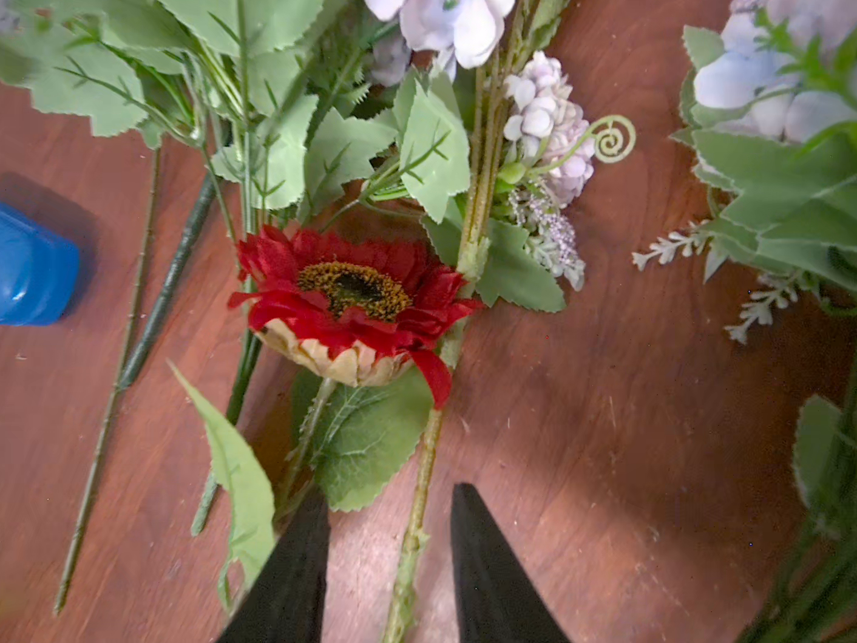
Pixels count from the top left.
(1) How far is the red daisy from my fingertips?
Solution: 2.3 inches.
(2) Across and up/down, how far is the green stem at (x=155, y=169) from where the TCP is pointing?
Solution: Left 5.6 inches, then up 1.1 inches.
(3) Would moving the gripper 9.7 inches in its pointing direction leave it still before the green stem at (x=155, y=169)?
Solution: No.
(4) Forward distance along the gripper's axis, fingertips to the white bloom at (x=459, y=4)?
Solution: 3.7 inches.
(5) Determine the lateral and vertical displacement of the end effector required to align it with the white bloom at (x=459, y=4) in the gripper's frame.
Solution: Right 1.0 inches, then up 4.0 inches.
